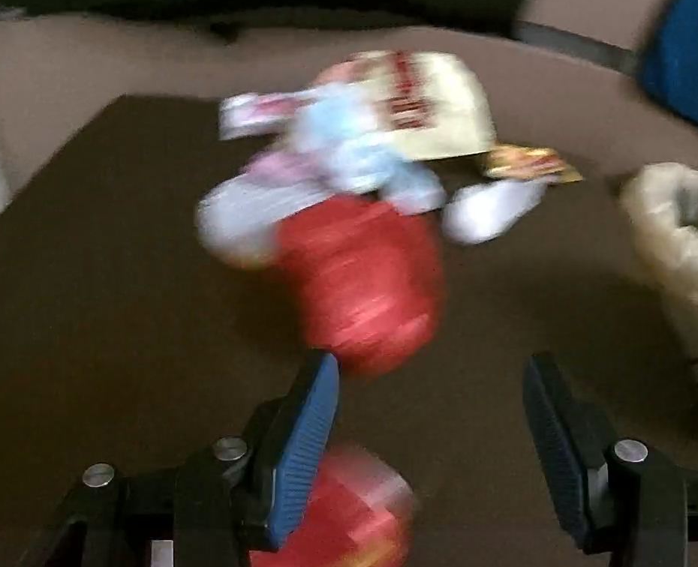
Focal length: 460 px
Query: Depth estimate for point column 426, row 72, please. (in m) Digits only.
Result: 0.344
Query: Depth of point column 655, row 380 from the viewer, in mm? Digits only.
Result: 265
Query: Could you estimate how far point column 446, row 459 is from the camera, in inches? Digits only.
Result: 9.1
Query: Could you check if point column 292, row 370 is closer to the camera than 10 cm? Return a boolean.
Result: False
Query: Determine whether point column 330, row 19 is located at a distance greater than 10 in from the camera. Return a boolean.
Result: True
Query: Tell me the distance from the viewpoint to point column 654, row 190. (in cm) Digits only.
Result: 39.2
